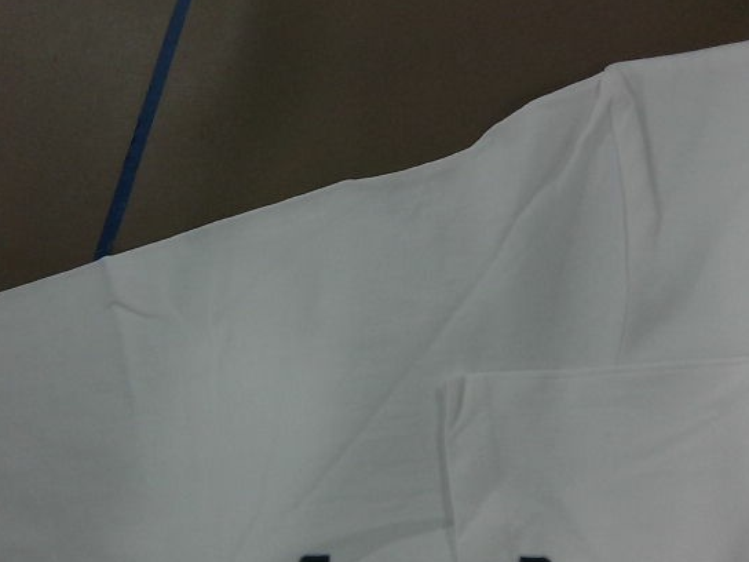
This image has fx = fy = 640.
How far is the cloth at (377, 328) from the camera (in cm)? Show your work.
Actual span ≈ 17.5 cm
Endpoints: (326, 188), (459, 550)
Span in pixels = sqrt((459 - 326)^2 + (550 - 188)^2) = 386 px
Depth = focal length * actual span / span in pixels = 640 * 17.5 / 386 = 29.0 cm
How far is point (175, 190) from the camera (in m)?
0.34
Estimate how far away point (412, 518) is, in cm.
26.7
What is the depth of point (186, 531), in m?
0.29
